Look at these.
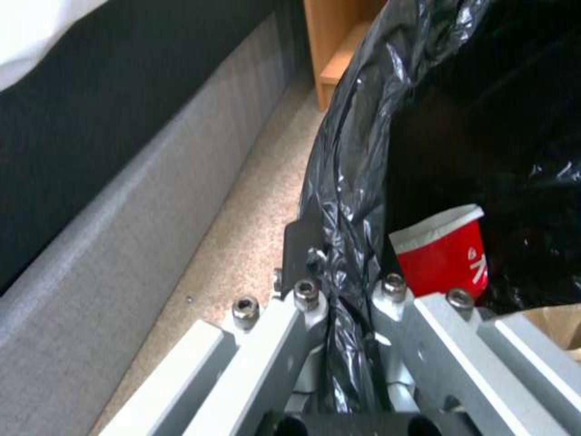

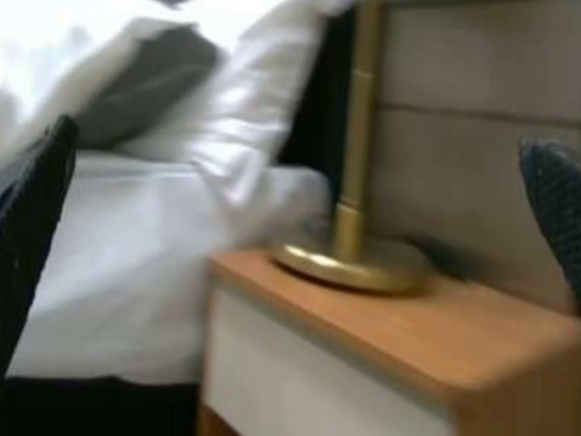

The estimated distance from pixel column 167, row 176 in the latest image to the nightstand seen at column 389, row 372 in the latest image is 0.37 metres.
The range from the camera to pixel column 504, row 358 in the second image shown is 0.55 metres.
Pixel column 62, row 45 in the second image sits 0.62 metres from the camera.
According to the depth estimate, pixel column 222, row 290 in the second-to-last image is 0.48 metres from the camera.
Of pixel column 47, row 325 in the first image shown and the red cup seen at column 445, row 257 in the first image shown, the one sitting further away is pixel column 47, row 325 in the first image shown.
